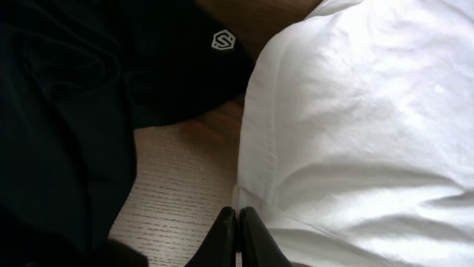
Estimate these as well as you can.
Question: Would the NumPy slice img[:, :img.shape[1] // 2] include the part of the cloth located at (356, 182)?
A: yes B: no
Answer: B

Question: Which side of the frame, left or right, holds the black garment located at (112, 66)?
A: left B: right
Answer: A

